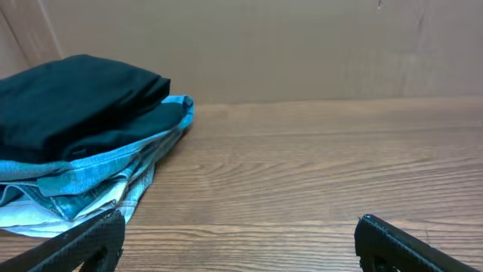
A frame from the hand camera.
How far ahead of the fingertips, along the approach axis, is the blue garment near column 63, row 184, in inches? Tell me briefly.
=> Still 5.9in.
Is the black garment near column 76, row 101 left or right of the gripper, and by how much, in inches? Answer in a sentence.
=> That's 7.5in left.
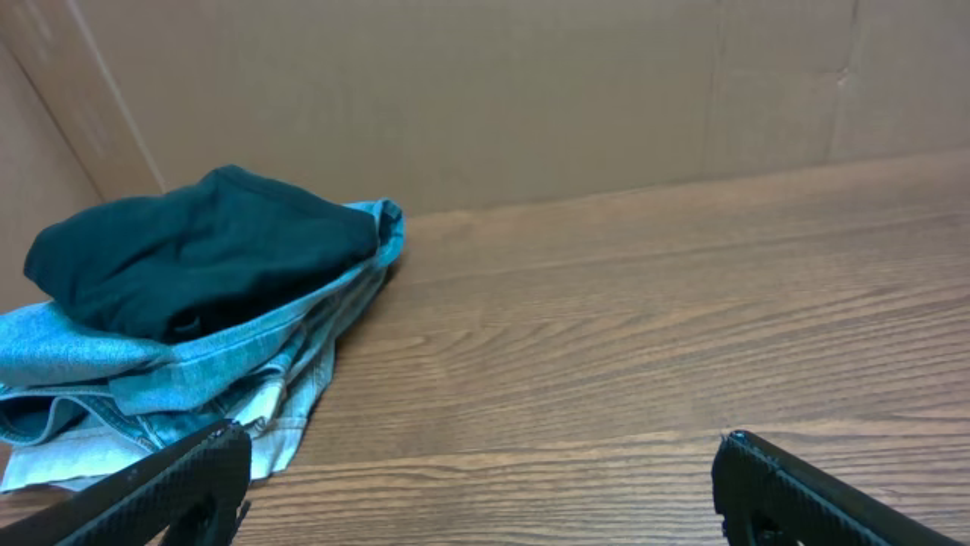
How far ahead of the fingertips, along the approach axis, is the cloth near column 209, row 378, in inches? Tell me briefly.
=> Still 6.1in.
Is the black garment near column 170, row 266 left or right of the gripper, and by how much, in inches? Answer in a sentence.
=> That's 7.9in left.
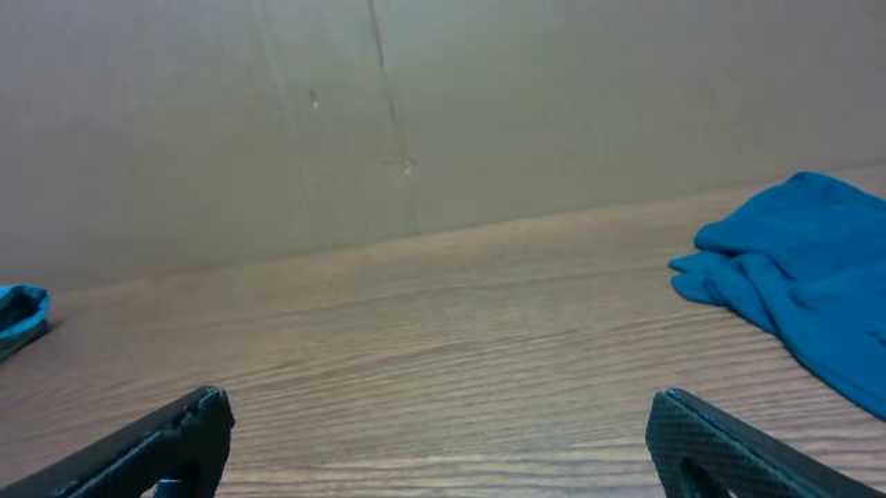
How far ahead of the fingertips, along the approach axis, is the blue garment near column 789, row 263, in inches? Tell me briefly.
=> Still 10.7in.
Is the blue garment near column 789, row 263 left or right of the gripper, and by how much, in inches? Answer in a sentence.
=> That's 11.8in right.
